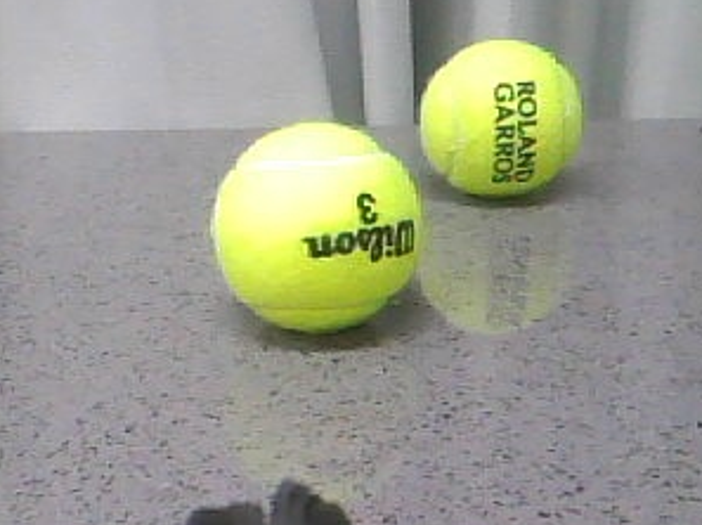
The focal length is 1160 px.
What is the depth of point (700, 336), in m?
0.370
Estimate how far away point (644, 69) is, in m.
0.627
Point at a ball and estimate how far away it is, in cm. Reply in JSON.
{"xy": [317, 209], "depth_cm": 34.6}
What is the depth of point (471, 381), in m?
0.348
